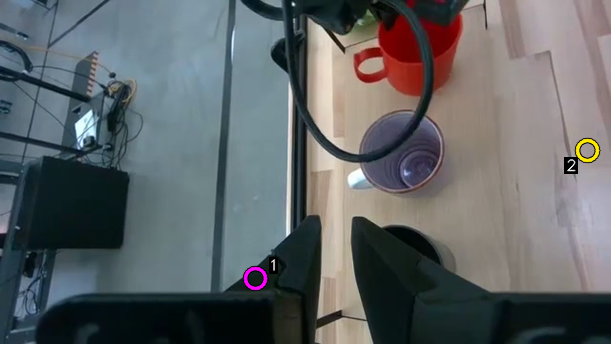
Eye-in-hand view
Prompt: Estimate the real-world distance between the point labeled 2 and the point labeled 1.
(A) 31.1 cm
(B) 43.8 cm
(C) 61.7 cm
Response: B

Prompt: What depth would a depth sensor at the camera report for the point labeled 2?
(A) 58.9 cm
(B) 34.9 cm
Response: B

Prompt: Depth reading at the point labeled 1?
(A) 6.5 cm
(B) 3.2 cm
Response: A

